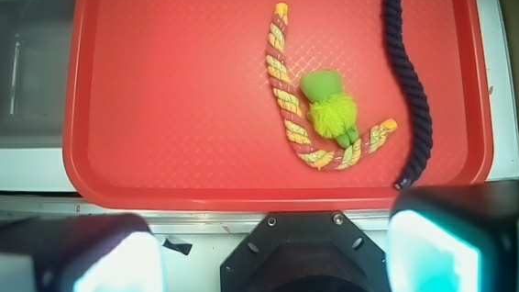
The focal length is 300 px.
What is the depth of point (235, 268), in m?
0.251
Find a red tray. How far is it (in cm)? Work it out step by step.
Location: (102, 50)
Opposite edges: (70, 62), (483, 62)
Apparent span = 483 - 70 = 413 px
Actual span ≈ 41.0 cm
Distance = focal length × actual span / apparent span = 300 × 41.0 / 413 = 29.8 cm
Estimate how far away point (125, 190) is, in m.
0.281
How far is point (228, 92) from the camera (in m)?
0.296
